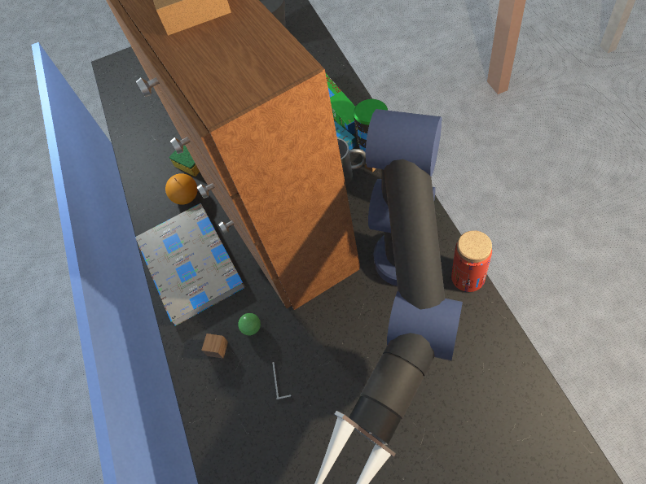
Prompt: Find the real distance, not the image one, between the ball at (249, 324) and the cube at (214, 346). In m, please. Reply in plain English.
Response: About 0.077 meters, straight-line.

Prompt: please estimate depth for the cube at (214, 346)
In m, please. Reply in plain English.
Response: Estimated at 1.031 meters.

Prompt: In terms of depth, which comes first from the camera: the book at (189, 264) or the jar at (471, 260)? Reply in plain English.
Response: The jar.

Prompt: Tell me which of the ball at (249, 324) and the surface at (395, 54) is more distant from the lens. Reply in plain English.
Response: The surface at (395, 54) is the more distant one.

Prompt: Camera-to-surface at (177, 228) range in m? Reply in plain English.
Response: It's 1.194 meters away.

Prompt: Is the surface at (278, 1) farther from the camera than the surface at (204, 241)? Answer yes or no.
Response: Yes.

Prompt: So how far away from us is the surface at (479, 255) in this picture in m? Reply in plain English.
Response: Looks like 0.938 meters.

